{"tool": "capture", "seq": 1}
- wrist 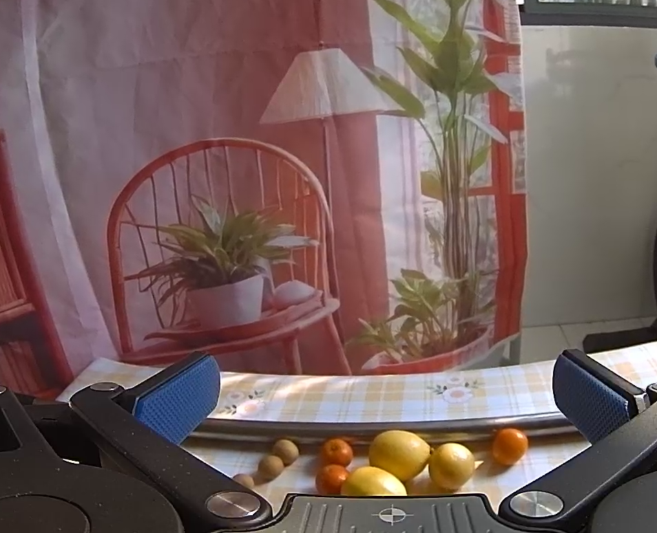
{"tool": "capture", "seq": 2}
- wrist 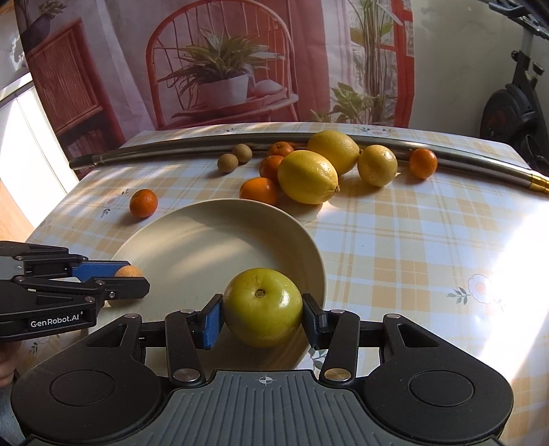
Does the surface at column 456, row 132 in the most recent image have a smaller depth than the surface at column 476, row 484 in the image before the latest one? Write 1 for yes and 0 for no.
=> 0
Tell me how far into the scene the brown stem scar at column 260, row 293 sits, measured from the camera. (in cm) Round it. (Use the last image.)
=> 12 cm.
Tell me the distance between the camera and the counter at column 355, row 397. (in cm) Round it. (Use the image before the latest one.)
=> 65 cm.
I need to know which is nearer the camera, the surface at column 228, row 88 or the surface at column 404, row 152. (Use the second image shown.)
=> The surface at column 404, row 152.
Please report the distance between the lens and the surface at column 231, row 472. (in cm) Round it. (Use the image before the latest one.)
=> 53 cm.
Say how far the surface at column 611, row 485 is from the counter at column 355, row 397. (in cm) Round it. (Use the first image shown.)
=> 60 cm.
